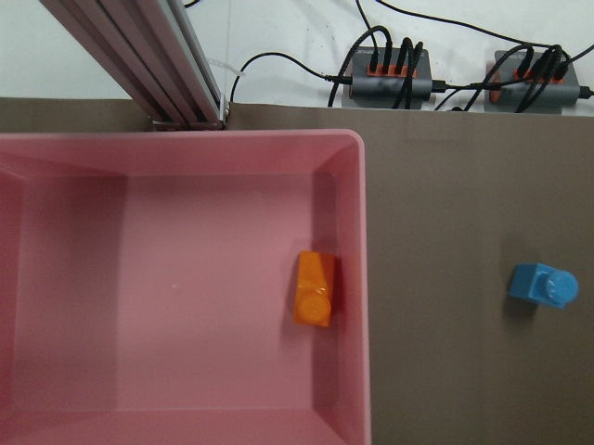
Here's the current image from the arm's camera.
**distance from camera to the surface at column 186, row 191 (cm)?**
40.7

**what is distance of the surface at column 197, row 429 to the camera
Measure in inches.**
14.0

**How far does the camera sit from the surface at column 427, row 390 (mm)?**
392

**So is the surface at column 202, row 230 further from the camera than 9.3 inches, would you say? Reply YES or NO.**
YES.

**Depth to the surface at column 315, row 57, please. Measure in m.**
0.530

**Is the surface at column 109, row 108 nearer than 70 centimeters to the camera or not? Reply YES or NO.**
YES.

